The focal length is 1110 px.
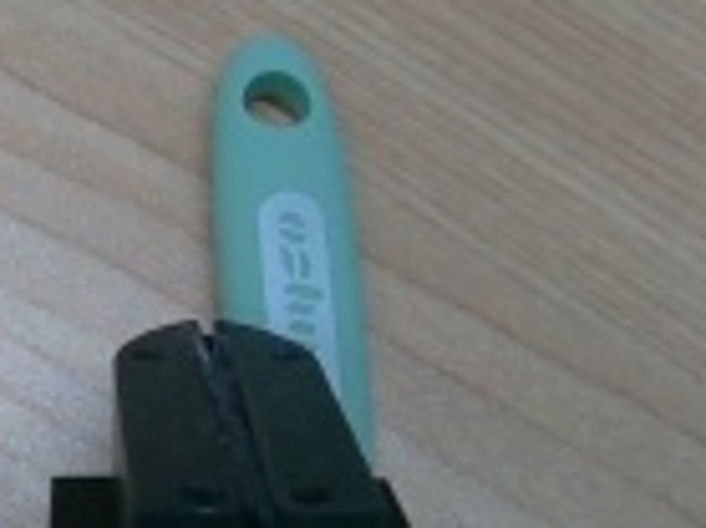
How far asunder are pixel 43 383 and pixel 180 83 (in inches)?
1.59

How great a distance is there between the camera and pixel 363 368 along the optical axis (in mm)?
121

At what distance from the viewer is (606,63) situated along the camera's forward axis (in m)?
0.147

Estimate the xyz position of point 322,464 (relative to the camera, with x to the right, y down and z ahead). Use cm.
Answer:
(-0.2, 1.4, 8.0)

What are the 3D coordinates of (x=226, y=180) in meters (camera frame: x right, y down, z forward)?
(-0.014, -0.009, 0.124)

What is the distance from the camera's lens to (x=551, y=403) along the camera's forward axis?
0.129 meters

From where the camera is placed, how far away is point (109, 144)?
0.126 m

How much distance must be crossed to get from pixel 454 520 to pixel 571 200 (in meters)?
0.042

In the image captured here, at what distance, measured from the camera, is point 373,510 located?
7.6cm

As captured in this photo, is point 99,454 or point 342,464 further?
point 99,454

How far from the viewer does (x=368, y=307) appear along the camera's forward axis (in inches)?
5.00

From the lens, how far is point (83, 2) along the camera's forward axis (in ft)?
0.435

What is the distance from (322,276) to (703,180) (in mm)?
52

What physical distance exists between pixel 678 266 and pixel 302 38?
51 millimetres

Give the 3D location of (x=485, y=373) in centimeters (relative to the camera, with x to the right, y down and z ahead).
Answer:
(1.4, 1.2, 12.8)

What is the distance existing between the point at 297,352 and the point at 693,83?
0.254 feet

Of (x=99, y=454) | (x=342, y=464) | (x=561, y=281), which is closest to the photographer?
(x=342, y=464)

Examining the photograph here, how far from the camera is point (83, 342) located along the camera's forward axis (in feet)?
0.384

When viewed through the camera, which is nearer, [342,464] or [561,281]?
[342,464]

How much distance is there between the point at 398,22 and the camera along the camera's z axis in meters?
0.142

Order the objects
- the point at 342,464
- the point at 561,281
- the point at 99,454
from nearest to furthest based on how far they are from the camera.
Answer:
1. the point at 342,464
2. the point at 99,454
3. the point at 561,281
